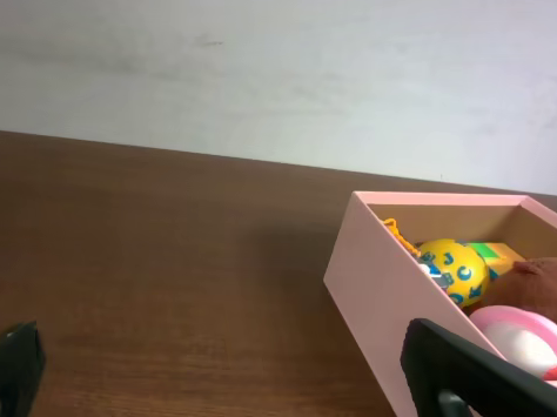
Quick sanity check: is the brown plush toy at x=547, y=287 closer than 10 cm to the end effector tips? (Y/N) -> N.
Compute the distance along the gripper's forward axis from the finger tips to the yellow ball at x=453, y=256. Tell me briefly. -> Around 21.0 cm forward.
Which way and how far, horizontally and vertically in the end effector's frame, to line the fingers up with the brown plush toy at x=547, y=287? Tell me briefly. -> Move the gripper 24.5 cm right and 11.0 cm down.
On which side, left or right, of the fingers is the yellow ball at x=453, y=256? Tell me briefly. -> Right!
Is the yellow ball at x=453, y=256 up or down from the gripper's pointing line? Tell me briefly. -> It's down.
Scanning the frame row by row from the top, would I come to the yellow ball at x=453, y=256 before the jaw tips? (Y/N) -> Y.
